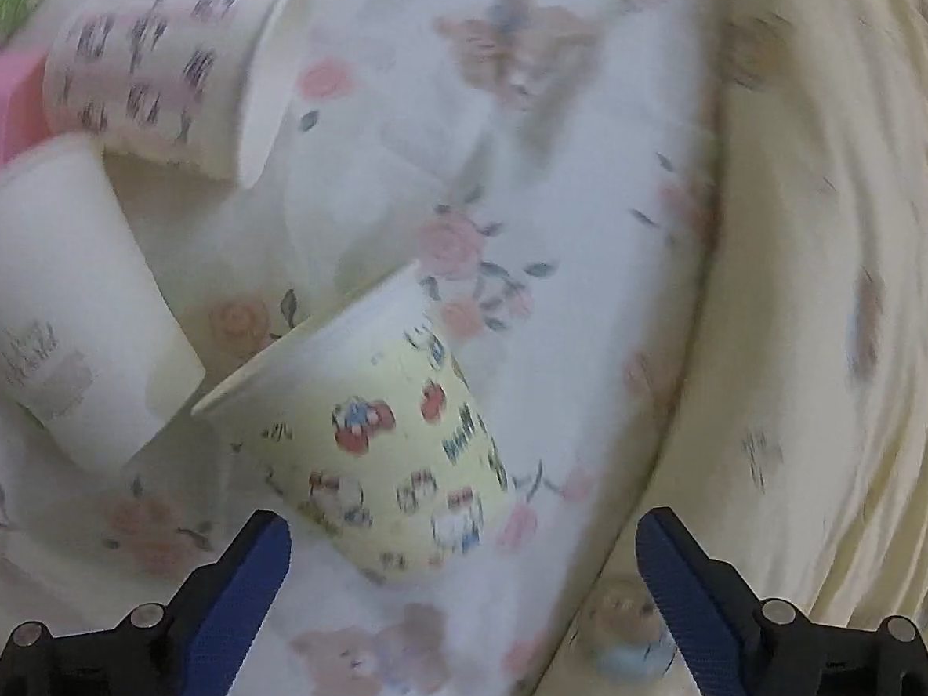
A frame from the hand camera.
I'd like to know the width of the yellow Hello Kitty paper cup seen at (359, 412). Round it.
0.05 m
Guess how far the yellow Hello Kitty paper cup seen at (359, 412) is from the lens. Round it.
0.10 m
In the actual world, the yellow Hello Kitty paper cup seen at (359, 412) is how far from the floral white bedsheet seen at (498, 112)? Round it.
0.14 m
